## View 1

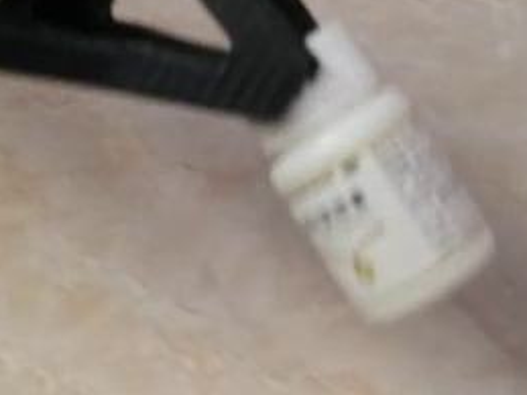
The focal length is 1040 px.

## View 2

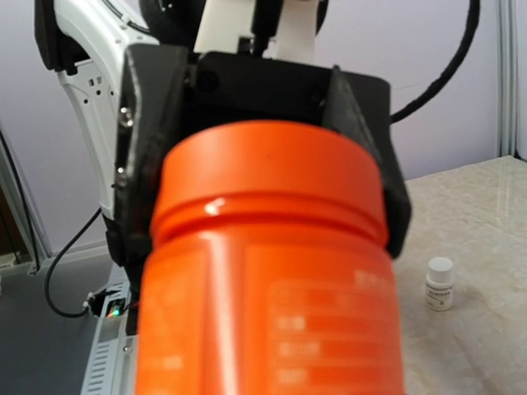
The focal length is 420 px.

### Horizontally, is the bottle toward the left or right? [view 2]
Right.

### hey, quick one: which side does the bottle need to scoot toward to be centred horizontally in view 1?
Left.

